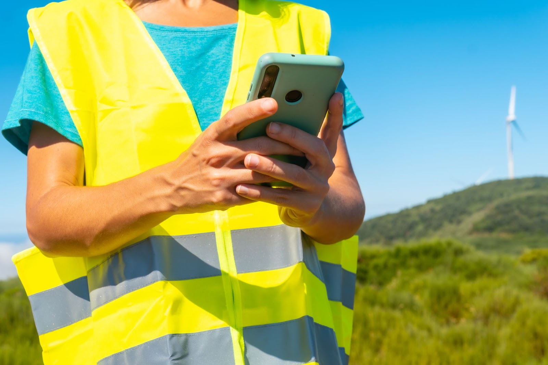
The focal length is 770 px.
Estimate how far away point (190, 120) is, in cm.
85.7
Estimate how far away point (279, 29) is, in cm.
95.5
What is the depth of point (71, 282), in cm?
89.0
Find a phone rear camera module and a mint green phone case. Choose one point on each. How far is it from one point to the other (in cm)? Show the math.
Phone rear camera module: pixel (268, 82), depth ≈ 73.7 cm
Mint green phone case: pixel (301, 80), depth ≈ 74.4 cm
Difference in the image plane ≈ 3.2 cm
Depth difference = 74.4 - 73.7 = 0.7 cm
Distance = √(difference in the image plane² + depth difference²) = √(3.2² + 0.7²) = 3.3 cm
